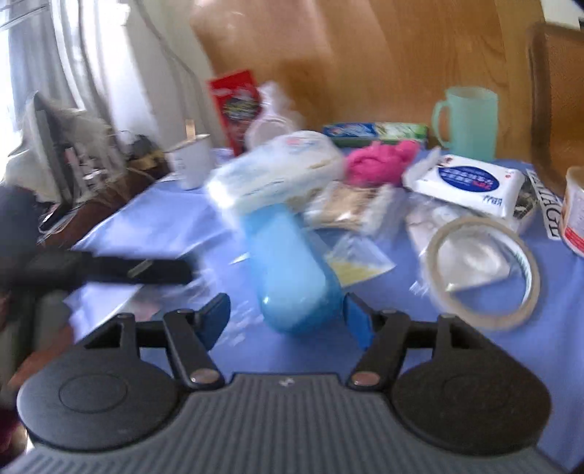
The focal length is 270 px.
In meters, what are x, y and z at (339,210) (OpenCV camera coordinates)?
(0.047, -0.020, 0.230)

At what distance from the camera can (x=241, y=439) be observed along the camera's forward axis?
0.124 feet

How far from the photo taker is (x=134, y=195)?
685 millimetres

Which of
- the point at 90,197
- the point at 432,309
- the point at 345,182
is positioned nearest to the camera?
the point at 432,309

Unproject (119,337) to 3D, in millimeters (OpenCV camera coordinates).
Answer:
(-55, 35, 73)

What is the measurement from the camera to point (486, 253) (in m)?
0.154

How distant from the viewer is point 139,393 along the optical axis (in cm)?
4.6

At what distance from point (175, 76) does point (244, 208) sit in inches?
26.43

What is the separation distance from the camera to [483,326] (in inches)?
4.56

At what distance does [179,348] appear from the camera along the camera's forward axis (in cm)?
6.8

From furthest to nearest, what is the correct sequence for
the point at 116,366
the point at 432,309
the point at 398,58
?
the point at 398,58 > the point at 432,309 > the point at 116,366

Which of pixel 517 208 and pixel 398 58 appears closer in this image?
pixel 517 208

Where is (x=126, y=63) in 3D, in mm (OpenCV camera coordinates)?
(-482, -521, 603)

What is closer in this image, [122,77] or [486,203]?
[486,203]

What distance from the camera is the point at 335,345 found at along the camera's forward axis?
148 mm

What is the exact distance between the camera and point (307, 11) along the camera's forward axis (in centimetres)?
40.0

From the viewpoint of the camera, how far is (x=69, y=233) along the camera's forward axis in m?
0.531

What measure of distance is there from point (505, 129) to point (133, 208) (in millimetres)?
707

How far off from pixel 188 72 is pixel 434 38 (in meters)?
0.671

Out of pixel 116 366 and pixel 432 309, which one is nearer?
pixel 116 366

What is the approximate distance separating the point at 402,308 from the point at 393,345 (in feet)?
0.317

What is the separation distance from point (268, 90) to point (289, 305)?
416 millimetres

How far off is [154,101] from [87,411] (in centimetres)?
81.9
